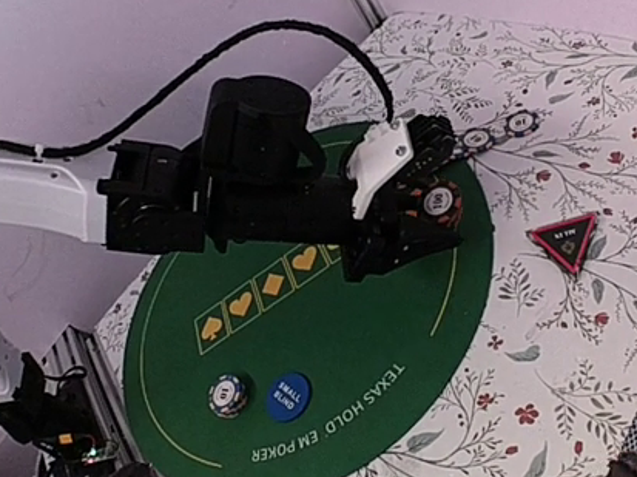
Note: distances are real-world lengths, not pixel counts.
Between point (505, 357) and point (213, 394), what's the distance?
about 28.3 cm
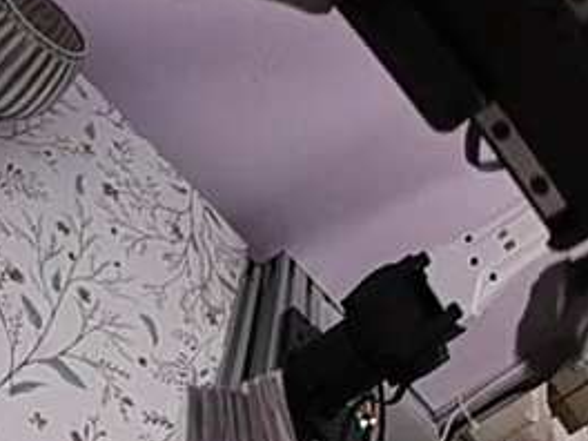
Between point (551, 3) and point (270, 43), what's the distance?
about 57.1 cm
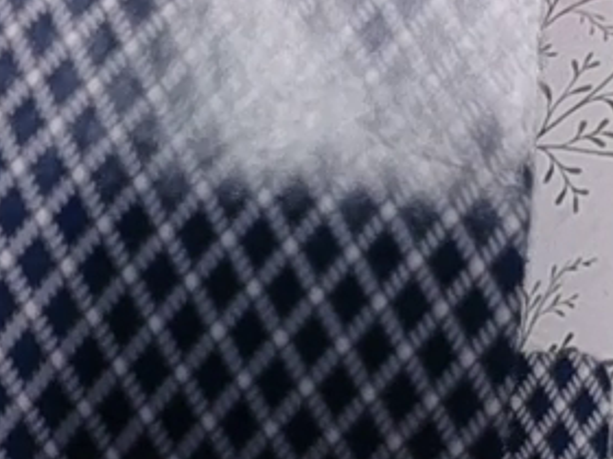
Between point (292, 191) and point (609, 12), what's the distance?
about 30.1 cm
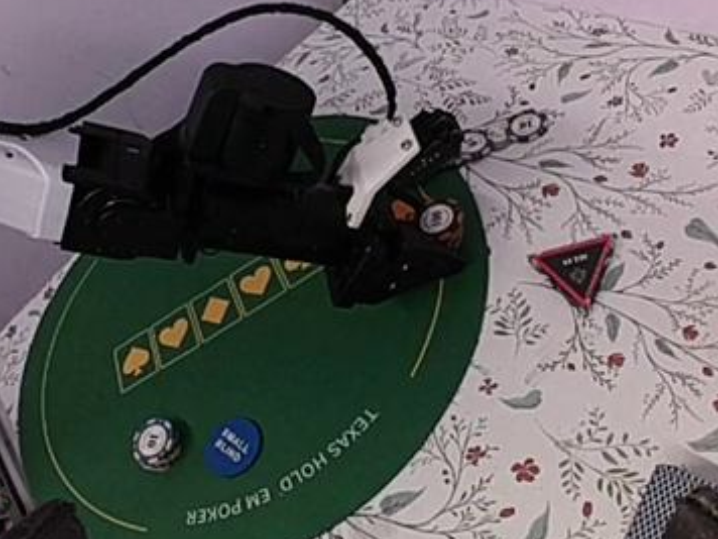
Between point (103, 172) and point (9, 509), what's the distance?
about 36.8 cm
